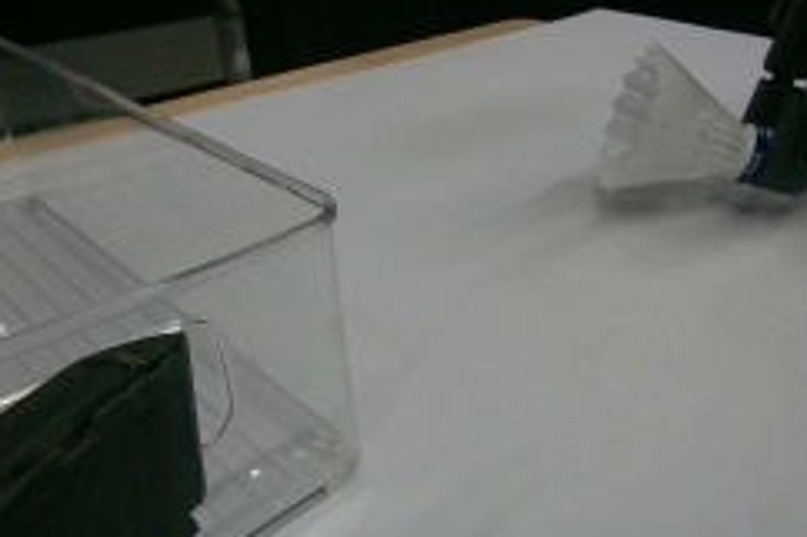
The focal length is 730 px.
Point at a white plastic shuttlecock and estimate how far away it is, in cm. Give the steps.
Position in the image: (675, 138)
Opposite edges: (634, 186), (712, 95)
Size in the image = √((712 - 634)² + (186 - 95)²) = 120 px
True size ≈ 5.0 cm
Depth = focal length · true size / size in the image = 730 · 5.0 / 120 = 30.4 cm
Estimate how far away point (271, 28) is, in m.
1.758
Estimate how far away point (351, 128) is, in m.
0.423
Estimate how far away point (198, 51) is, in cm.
183.6
